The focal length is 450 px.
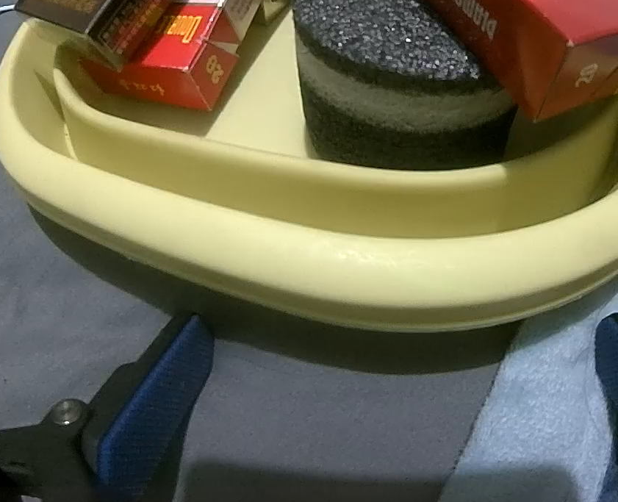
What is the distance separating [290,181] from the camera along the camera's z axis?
0.104 metres

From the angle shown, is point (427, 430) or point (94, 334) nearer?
point (427, 430)

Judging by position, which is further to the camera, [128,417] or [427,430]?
[427,430]

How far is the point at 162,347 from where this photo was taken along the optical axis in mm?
99

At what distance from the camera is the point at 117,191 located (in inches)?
3.89

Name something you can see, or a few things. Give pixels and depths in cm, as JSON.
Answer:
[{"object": "sponge", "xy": [392, 71], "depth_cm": 8.8}]

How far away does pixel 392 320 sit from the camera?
0.085 metres

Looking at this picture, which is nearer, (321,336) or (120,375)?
(120,375)

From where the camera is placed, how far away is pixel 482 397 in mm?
102

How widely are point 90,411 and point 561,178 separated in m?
0.116

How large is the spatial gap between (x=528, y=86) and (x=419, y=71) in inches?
0.92

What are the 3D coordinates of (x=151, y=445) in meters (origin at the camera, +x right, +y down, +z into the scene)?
(-0.035, 0.042, 0.087)

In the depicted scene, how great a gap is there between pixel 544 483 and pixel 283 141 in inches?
4.71

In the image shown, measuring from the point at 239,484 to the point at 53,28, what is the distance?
0.145 metres

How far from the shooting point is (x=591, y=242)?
0.077 m

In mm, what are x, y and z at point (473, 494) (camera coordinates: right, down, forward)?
(33, 55, 86)

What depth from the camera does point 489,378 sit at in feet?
0.339

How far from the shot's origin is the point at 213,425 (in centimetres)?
10.8
